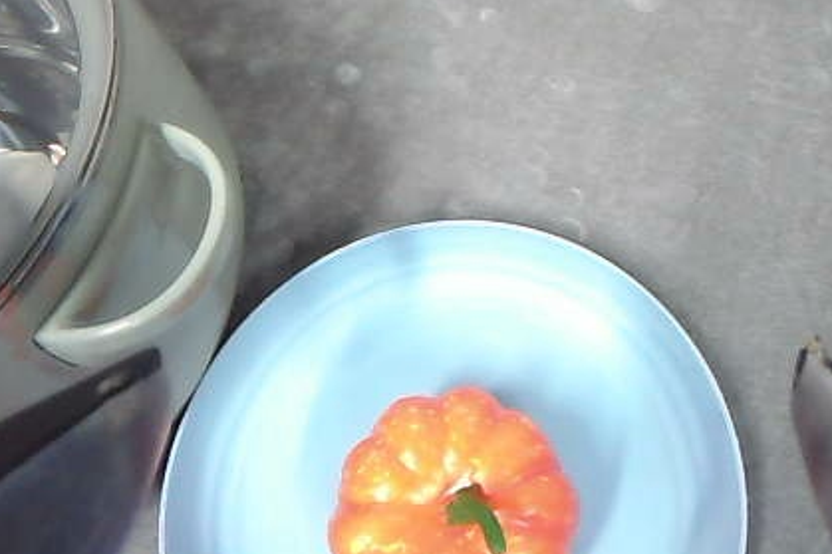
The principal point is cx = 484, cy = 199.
From the gripper's fingertips, what is the position of the pumpkin, in centimeters? Axes: x right, y down, z forward.
-1.0, 6.7, 13.9
